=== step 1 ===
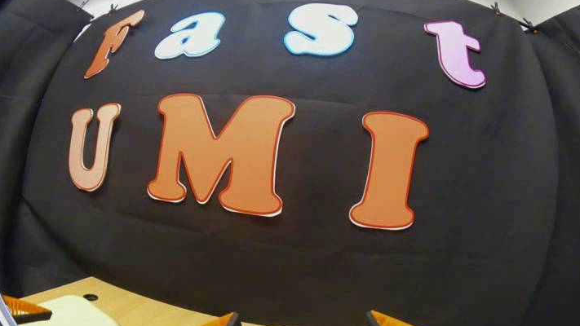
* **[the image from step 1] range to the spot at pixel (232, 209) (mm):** 581
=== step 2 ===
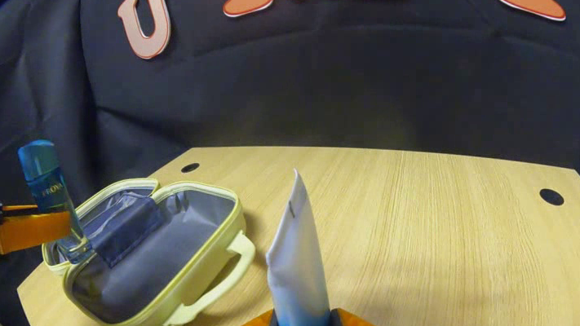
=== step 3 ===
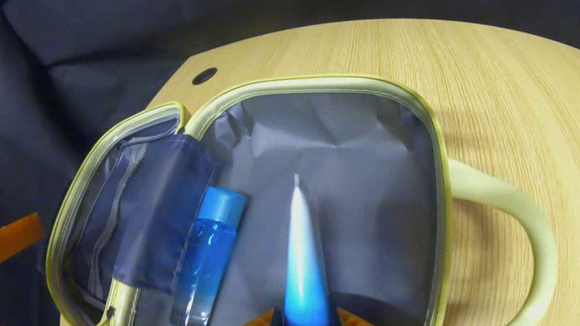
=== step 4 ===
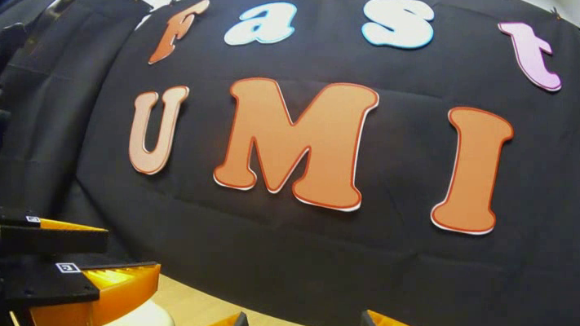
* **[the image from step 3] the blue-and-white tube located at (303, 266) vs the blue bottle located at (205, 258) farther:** blue bottle
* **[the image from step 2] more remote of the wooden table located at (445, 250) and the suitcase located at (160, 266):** suitcase
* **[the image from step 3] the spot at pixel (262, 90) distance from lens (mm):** 236
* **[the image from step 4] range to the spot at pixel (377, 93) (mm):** 520
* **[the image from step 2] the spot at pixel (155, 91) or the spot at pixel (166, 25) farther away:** spot at pixel (155, 91)
